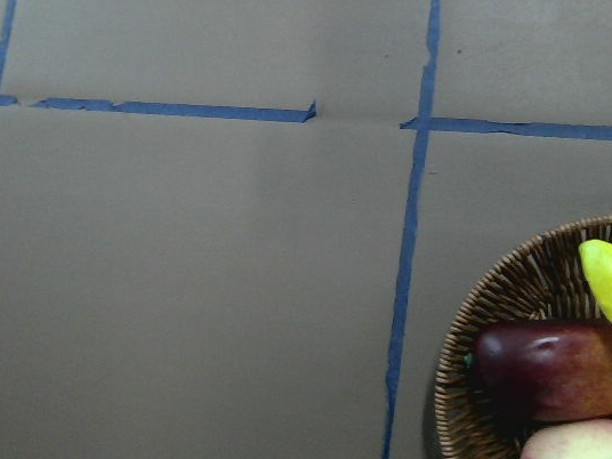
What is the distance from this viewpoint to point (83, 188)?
462 millimetres

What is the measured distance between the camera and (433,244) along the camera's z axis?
1.255ft

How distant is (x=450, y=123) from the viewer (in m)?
0.389

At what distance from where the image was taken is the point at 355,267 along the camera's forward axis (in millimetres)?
395

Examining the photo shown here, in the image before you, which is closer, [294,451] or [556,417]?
[556,417]

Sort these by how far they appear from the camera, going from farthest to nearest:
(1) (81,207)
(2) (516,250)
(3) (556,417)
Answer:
(1) (81,207), (2) (516,250), (3) (556,417)

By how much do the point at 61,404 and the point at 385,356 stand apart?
0.270 meters

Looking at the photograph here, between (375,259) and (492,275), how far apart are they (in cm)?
9.3

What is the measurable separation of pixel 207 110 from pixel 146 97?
59mm

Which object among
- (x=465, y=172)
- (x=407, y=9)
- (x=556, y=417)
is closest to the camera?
(x=556, y=417)

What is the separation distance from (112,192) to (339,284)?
21.1cm

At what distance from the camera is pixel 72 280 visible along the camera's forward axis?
1.490ft

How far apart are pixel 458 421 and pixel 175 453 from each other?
0.219 metres

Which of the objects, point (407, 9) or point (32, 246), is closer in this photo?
point (407, 9)

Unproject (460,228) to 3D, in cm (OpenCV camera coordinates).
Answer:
(11.2, 0.0, 37.9)

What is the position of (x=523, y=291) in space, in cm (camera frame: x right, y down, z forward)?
(14.3, 4.1, 34.2)

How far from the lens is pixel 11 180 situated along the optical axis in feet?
1.579

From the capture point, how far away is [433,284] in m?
0.379

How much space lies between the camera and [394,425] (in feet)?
1.233

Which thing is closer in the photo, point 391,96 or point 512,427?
point 512,427

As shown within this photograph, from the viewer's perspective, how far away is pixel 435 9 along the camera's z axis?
40.2 cm

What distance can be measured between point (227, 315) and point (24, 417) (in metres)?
0.198

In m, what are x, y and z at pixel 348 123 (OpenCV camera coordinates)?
(0.033, -0.082, 0.409)
